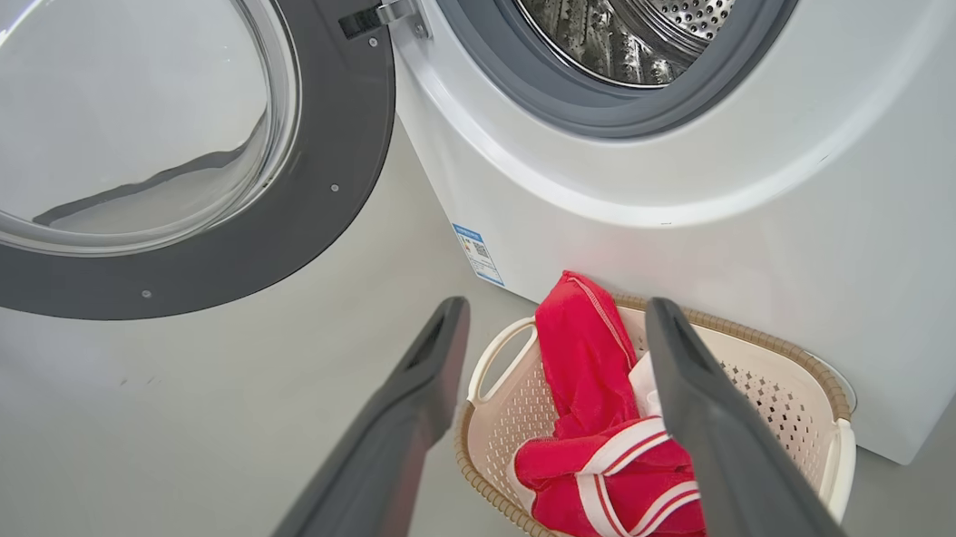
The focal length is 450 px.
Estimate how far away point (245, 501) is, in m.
0.585
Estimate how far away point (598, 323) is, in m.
0.482
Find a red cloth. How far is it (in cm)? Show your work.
Location: (581, 466)
Opposite edges: (516, 476), (640, 416)
Span in the image = √((640 − 516)² + (476 − 416)²) = 138 px
True span ≈ 12.4 cm
Depth = focal length × true span / span in the image = 450 × 12.4 / 138 = 40.4 cm
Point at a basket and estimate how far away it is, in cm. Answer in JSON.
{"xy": [783, 377], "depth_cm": 39.0}
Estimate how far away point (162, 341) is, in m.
0.938
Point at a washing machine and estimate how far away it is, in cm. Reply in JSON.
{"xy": [755, 112], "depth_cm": 30.3}
